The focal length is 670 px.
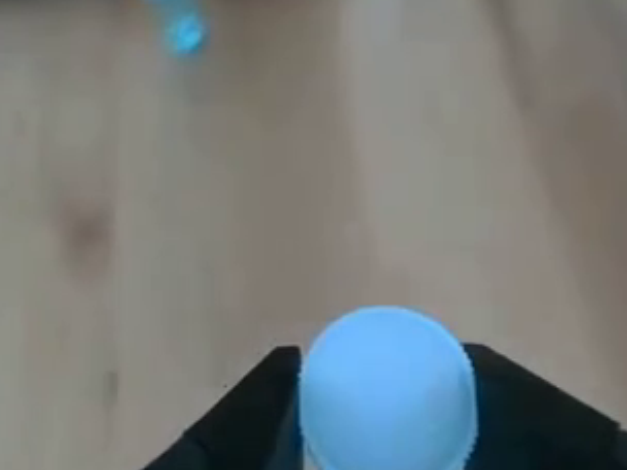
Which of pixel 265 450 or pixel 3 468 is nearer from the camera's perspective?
pixel 265 450

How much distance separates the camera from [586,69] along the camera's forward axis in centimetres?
39.0

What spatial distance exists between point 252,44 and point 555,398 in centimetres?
37.6

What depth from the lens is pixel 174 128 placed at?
40.1cm

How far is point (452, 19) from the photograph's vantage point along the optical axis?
0.42 m

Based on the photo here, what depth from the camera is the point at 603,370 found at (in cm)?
31.6

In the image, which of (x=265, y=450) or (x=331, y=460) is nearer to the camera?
(x=265, y=450)

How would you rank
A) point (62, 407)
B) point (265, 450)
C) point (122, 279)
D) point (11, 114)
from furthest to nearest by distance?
point (11, 114) → point (122, 279) → point (62, 407) → point (265, 450)

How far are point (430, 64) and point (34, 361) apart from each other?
28.0cm

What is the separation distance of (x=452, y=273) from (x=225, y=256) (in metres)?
0.12

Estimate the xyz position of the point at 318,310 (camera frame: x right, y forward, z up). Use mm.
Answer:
(3, 344, -39)

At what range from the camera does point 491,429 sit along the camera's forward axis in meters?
0.09

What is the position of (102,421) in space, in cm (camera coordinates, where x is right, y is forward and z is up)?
(-10.6, 33.1, -9.4)

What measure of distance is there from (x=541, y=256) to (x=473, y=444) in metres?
0.27

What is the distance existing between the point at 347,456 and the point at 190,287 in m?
0.28

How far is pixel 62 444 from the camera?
0.33 meters

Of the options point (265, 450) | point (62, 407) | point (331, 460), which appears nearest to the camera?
point (265, 450)

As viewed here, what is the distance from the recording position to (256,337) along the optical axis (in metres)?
0.34

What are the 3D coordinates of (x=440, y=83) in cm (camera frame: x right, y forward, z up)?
(7.5, 39.7, 9.0)

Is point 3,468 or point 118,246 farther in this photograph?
point 118,246

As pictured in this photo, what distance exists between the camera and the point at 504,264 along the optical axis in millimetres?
344

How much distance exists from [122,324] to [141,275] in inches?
1.13

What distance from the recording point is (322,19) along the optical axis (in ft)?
1.40
